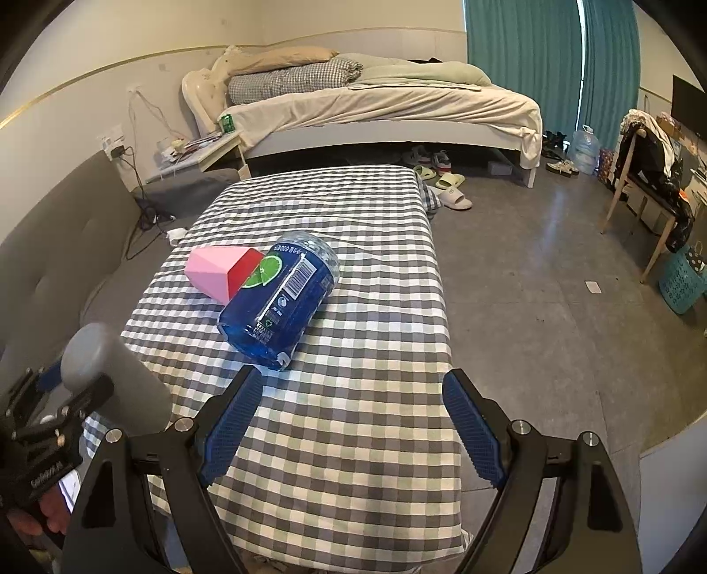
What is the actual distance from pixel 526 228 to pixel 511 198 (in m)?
0.31

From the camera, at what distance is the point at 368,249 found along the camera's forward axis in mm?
314

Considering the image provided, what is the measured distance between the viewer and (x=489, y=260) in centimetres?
99.0

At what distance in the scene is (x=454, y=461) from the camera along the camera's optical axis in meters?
0.16

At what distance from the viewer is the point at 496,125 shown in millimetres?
1146

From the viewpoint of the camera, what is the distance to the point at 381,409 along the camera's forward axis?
18.9 centimetres

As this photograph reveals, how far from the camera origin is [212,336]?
0.25 meters

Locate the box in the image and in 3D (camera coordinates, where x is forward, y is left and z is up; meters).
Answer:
(212, 274), at (0.235, 0.134, 0.021)

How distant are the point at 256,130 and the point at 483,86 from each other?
5.304 ft

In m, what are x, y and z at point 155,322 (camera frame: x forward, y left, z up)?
(0.272, 0.246, -0.032)

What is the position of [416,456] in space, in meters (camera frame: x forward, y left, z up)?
(0.162, -0.043, -0.111)

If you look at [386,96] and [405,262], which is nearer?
[405,262]

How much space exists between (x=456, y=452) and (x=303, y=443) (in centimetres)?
11.0

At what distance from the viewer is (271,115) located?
1.27 meters

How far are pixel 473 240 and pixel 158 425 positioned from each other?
1190 mm

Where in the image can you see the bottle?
(283,296)

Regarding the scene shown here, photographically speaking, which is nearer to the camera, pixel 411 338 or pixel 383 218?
pixel 411 338

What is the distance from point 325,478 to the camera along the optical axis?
0.16 m

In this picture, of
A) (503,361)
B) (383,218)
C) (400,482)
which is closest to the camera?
(400,482)
